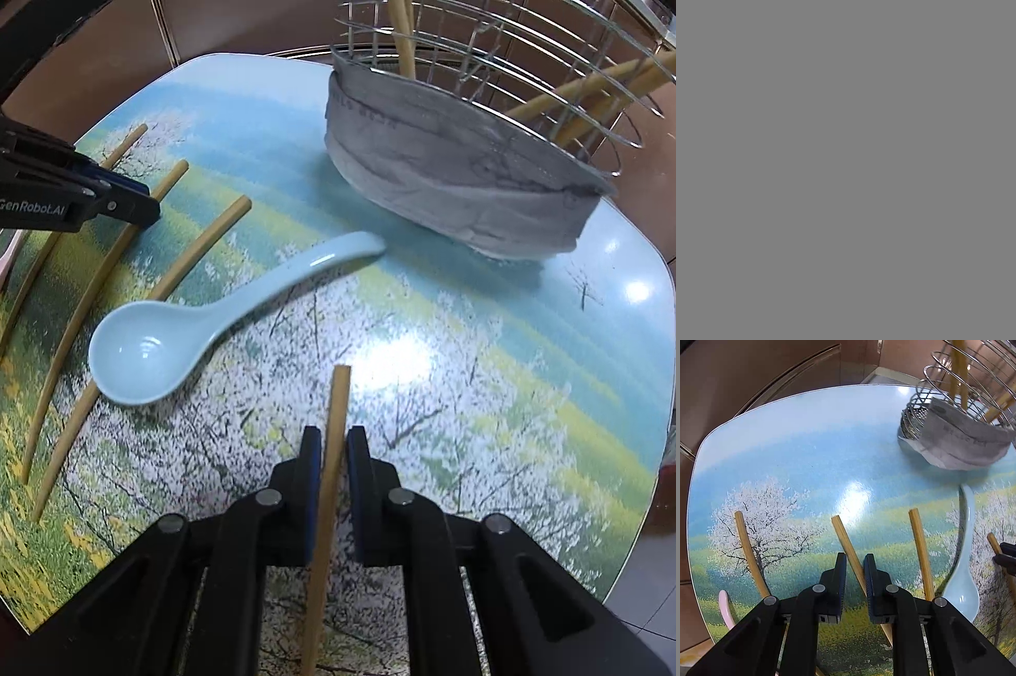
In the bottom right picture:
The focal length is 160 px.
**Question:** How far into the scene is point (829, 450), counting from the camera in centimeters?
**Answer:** Roughly 15 centimetres.

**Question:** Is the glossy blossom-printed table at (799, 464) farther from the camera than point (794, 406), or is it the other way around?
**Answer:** Point (794, 406).

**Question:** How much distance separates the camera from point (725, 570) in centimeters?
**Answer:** Roughly 12 centimetres.

